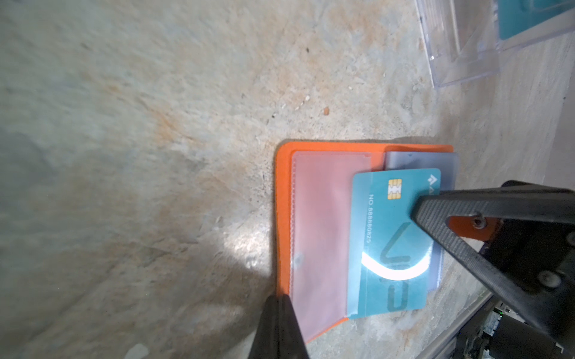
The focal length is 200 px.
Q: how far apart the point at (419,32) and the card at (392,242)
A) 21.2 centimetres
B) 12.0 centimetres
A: B
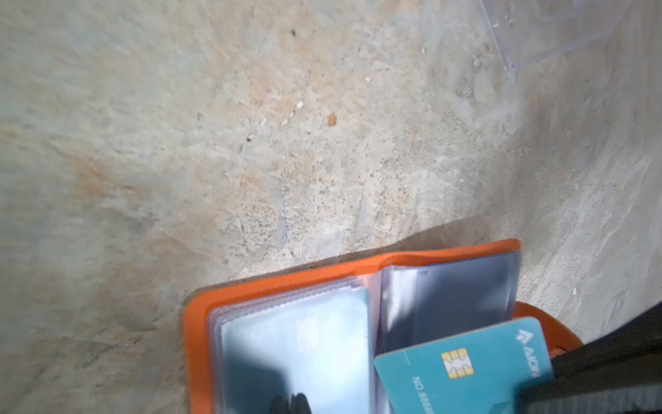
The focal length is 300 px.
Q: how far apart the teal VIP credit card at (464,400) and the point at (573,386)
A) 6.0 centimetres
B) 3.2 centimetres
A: B
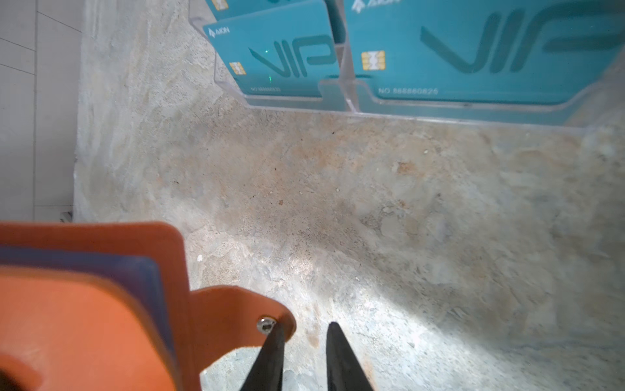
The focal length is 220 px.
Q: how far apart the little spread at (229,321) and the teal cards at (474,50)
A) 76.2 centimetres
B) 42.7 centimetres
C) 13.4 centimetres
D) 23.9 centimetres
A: C
